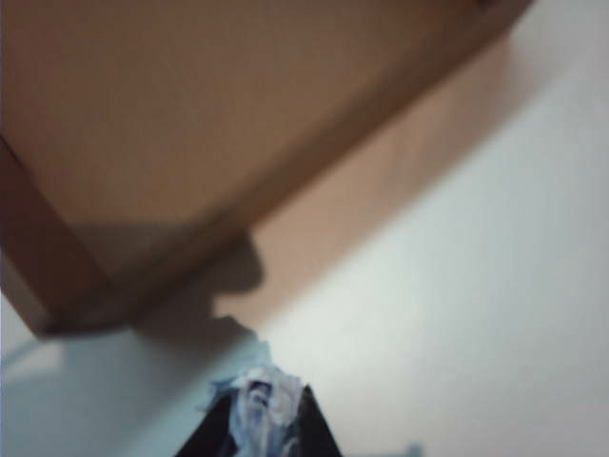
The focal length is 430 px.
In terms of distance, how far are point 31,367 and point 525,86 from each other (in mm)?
227

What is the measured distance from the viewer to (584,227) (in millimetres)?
185

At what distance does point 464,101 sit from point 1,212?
17.2 centimetres

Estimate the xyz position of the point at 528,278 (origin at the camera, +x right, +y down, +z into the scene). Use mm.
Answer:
(89, 20, 180)

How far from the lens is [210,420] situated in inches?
3.26

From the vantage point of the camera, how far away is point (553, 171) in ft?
0.613

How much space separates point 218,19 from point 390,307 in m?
0.135

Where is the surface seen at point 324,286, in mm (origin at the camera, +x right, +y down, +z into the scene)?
(4, 22, 170)

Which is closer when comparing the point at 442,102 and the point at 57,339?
the point at 57,339

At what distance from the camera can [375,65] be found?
0.594 ft

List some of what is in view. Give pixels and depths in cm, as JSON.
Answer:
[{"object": "paper ball", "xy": [262, 404], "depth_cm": 9.5}]

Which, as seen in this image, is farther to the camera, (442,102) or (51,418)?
(442,102)

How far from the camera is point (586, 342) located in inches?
7.04

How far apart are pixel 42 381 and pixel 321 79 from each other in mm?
155

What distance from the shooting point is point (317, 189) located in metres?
0.174

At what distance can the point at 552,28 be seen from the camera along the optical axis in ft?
0.640

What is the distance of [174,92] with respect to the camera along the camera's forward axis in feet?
0.558
